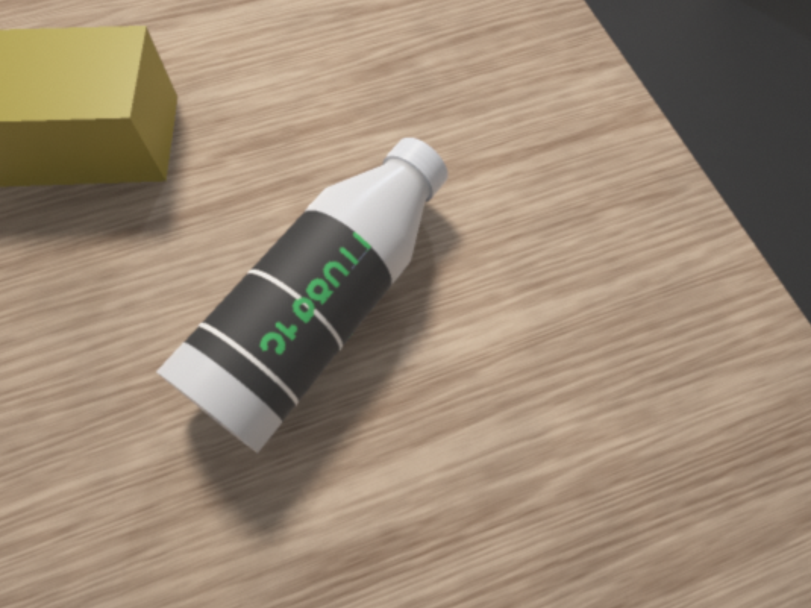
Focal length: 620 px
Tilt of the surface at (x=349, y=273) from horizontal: 37 deg
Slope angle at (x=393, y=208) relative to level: 37 deg
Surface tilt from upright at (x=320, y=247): 89 deg
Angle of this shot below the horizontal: 66 deg
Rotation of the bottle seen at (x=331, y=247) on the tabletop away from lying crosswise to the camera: 55 deg
